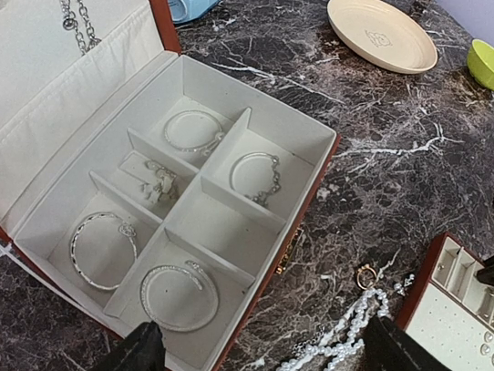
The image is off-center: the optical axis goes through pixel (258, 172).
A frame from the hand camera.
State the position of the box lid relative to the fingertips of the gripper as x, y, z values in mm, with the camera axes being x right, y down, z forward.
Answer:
(-161, -114, 89)
